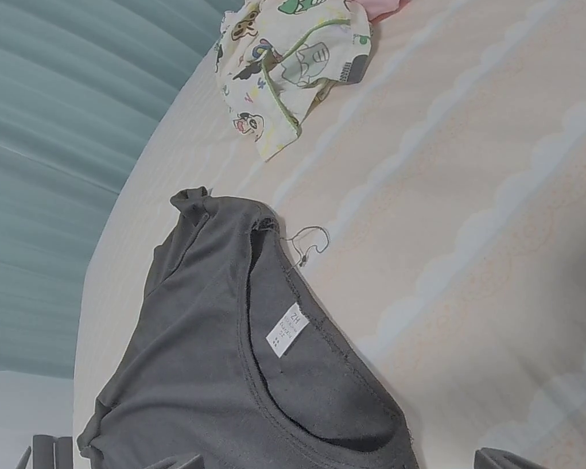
What's the depth to the point at (240, 456)? [centimetres] Format: JSON -> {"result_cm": 16.1}
Please estimate how far the point at (255, 286) lies from the point at (441, 341). [centimetres] Format: JSON -> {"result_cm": 14.1}
How far does the point at (276, 227) sit from the point at (571, 391)? [centimetres] Format: JSON -> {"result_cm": 20.4}
Checking: how far is the point at (255, 286) from my camera right now? [centimetres] Format: JSON -> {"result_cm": 22.0}
From the camera, how far is the point at (571, 391)? [centimetres] Format: JSON -> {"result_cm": 6.8}
Assess if the point at (527, 449) is at a larger distance from the camera than the point at (194, 52). Format: JSON -> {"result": false}
How far back from the lens is the point at (276, 227)? [centimetres] Format: JSON -> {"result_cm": 22.9}
